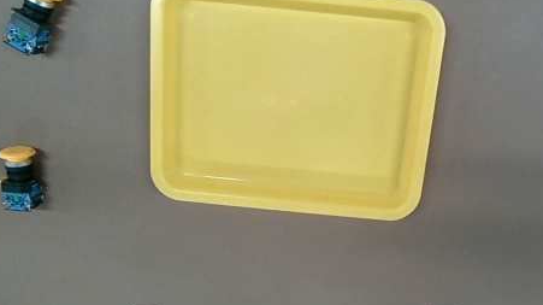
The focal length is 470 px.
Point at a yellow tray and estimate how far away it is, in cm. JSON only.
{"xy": [295, 97], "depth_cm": 57.2}
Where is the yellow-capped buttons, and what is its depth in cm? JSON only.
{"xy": [18, 176], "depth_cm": 57.5}
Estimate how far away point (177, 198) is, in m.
0.580
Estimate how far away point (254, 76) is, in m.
0.567
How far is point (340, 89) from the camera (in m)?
0.569
